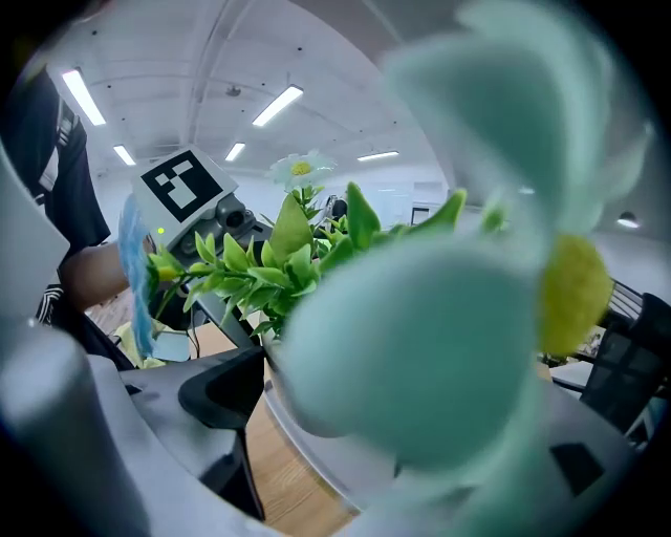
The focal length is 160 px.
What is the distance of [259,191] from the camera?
5128mm

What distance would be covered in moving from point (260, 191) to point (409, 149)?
5143 millimetres

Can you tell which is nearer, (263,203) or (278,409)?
(278,409)

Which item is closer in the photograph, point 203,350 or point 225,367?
point 225,367

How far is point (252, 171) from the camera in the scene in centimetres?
462.6

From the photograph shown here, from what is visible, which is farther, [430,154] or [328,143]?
[328,143]

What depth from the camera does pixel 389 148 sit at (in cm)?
399.3

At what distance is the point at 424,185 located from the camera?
13.572ft

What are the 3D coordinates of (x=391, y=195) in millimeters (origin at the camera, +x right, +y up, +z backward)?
(1930, 2406, -4691)

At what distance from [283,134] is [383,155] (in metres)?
2.958

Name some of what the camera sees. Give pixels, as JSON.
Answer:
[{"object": "blurred bloom", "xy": [441, 325]}]

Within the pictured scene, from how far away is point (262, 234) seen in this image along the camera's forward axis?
168mm

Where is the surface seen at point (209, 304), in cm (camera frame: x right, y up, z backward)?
(-10.4, -2.9, -11.4)

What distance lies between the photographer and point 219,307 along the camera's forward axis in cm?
11.7

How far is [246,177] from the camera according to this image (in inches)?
180.99

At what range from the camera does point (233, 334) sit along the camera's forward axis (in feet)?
0.379

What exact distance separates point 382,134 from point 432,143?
3.181 metres

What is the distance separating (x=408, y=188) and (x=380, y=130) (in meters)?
1.902
